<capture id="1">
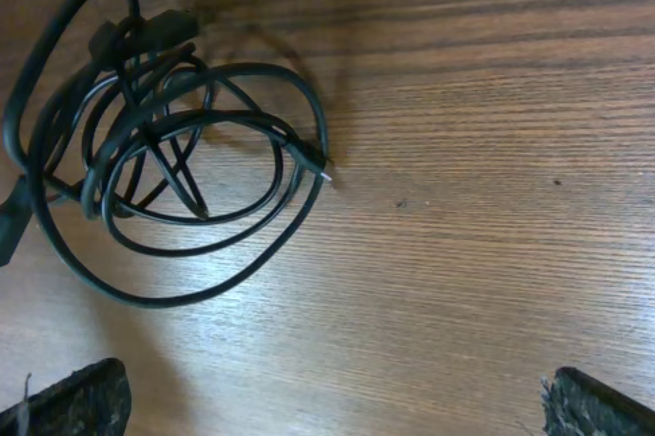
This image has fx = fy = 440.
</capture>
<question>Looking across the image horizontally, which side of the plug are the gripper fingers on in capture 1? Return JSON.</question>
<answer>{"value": "right"}</answer>
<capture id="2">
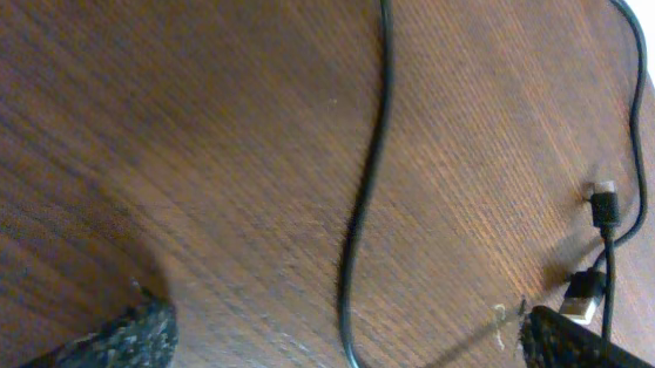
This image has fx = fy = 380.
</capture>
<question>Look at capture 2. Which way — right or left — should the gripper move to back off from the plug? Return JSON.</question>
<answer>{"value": "left"}</answer>
